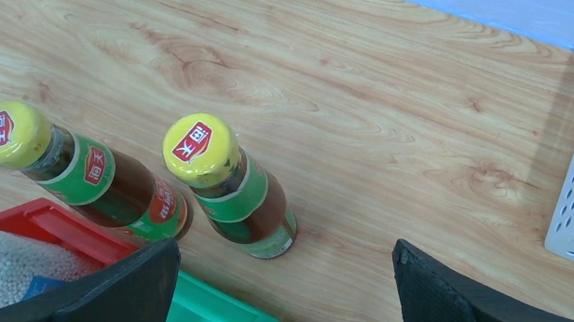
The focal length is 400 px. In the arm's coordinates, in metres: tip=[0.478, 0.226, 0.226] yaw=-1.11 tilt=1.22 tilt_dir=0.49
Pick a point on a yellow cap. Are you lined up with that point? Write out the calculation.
Yellow cap: at (200, 142)
Spot straight below the gripper: (312, 301)
Offset right in the picture ≈ -0.037 m
Offset up in the picture ≈ 0.050 m
Picture right, in the arm's axes = (cos(yaw), sin(yaw)) = (cos(-1.11), sin(-1.11)) = (0.445, -0.896)
Picture up, in the arm's axes = (-sin(yaw), cos(yaw)) = (0.896, 0.445)
Move = offset right × picture right + offset up × picture up = -0.037 × (0.445, -0.896) + 0.050 × (0.896, 0.445) = (0.028, 0.055) m
Goal = tip + move = (0.478, 0.226) + (0.028, 0.055) = (0.506, 0.281) m
Distance to move = √(0.028² + 0.055²) = 0.062 m
Lined up (within 0.02 m)? 0.062 ≥ 0.02, so no
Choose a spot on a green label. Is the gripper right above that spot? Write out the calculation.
Green label: at (82, 183)
Spot straight below the gripper: (312, 301)
Offset right in the picture ≈ -0.123 m
Offset up in the picture ≈ 0.052 m
Picture right, in the arm's axes = (cos(yaw), sin(yaw)) = (cos(-1.11), sin(-1.11)) = (0.445, -0.896)
Picture up, in the arm's axes = (-sin(yaw), cos(yaw)) = (0.896, 0.445)
Move = offset right × picture right + offset up × picture up = -0.123 × (0.445, -0.896) + 0.052 × (0.896, 0.445) = (-0.008, 0.133) m
Goal = tip + move = (0.478, 0.226) + (-0.008, 0.133) = (0.470, 0.359) m
Distance to move = √((-0.008)² + 0.133²) = 0.133 m
Lined up (within 0.02 m)? 0.133 ≥ 0.02, so no
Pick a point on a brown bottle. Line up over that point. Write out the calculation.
Brown bottle: at (239, 193)
Spot straight below the gripper: (312, 301)
Offset right in the picture ≈ -0.027 m
Offset up in the picture ≈ 0.039 m
Picture right, in the arm's axes = (cos(yaw), sin(yaw)) = (cos(-1.11), sin(-1.11)) = (0.445, -0.896)
Picture up, in the arm's axes = (-sin(yaw), cos(yaw)) = (0.896, 0.445)
Move = offset right × picture right + offset up × picture up = -0.027 × (0.445, -0.896) + 0.039 × (0.896, 0.445) = (0.023, 0.042) m
Goal = tip + move = (0.478, 0.226) + (0.023, 0.042) = (0.501, 0.268) m
Distance to move = √(0.023² + 0.042²) = 0.048 m
Lined up to begin with (within 0.02 m)? 0.048 ≥ 0.02, so no
